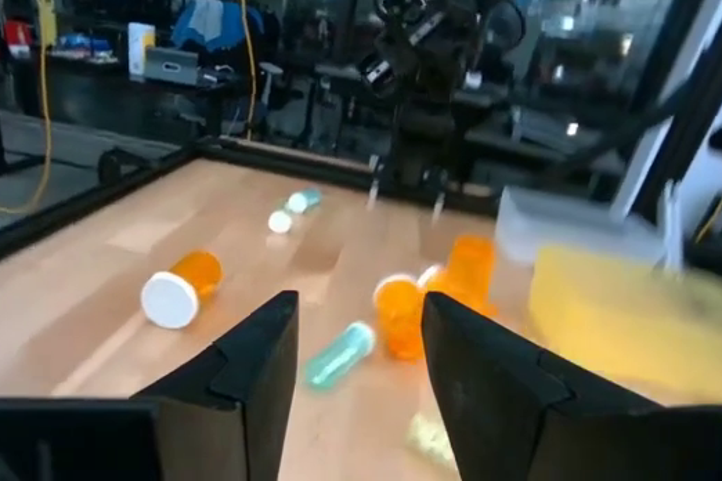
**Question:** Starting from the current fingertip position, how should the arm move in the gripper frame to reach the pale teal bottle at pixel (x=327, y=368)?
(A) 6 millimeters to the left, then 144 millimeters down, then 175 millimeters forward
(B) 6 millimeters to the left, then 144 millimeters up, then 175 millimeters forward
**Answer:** A

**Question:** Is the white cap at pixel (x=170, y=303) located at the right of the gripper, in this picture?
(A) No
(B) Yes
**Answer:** A

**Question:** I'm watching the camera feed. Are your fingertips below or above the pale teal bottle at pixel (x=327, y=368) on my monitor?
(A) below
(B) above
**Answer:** B

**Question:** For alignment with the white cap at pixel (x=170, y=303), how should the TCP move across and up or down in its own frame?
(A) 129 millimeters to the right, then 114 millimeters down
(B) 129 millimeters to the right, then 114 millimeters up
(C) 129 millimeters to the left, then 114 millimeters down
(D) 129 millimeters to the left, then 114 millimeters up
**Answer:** C

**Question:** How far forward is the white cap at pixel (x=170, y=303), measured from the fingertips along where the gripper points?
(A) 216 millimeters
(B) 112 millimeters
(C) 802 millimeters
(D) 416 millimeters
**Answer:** A

